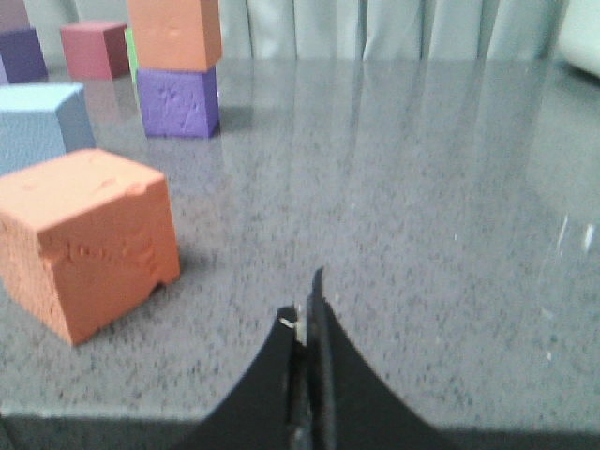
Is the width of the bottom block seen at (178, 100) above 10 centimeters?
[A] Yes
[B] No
B
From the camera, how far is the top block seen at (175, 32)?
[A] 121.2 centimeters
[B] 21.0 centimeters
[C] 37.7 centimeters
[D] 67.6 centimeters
C
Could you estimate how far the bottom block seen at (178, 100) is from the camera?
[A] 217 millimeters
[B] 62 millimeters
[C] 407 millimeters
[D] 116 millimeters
C
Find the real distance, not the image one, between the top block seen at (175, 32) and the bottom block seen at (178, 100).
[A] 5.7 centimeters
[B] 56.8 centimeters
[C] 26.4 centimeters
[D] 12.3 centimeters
A
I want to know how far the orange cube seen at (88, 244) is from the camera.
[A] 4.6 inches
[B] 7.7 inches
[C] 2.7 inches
B
